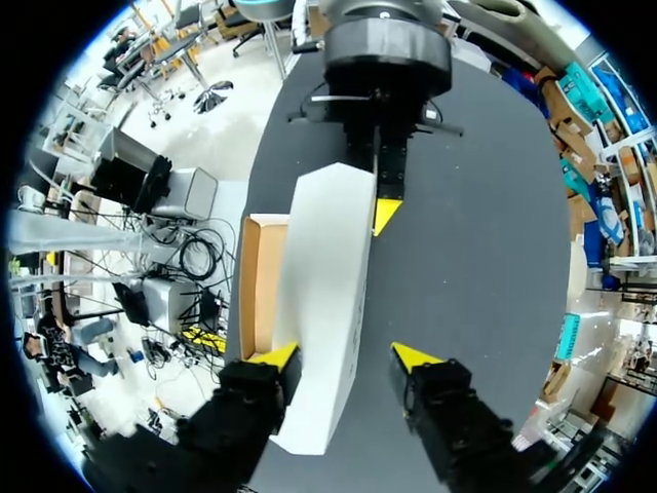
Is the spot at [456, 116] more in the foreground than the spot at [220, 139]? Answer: Yes
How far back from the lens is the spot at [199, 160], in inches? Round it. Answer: Depth: 42 inches.
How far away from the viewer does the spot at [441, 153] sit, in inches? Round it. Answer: 12 inches, roughly.
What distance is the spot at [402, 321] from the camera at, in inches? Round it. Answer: I'd estimate 11 inches.
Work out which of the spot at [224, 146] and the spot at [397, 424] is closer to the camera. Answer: The nearer one is the spot at [397, 424].
